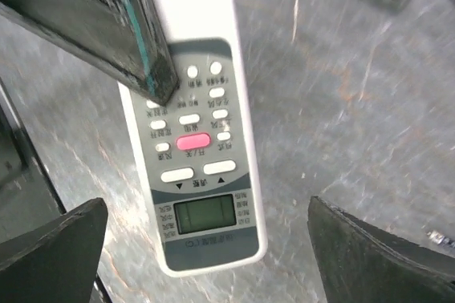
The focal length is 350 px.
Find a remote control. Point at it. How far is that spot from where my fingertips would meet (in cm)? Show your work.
Where the fingertips would meet: pixel (206, 205), depth ≈ 14.9 cm
Remote control: pixel (192, 134), depth ≈ 14.9 cm
Ahead = object depth − fingertip depth = 14.9 − 14.9 = 0.0 cm
Right of the fingertips ≈ -0.6 cm
Down from the fingertips ≈ -3.0 cm
Distance = √(ahead² + right² + down²) = √(0.0² + (-0.6)² + (-3.0)²) = 3.1 cm
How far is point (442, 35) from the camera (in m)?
0.329
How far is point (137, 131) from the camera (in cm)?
14.9
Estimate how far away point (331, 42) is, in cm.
34.5
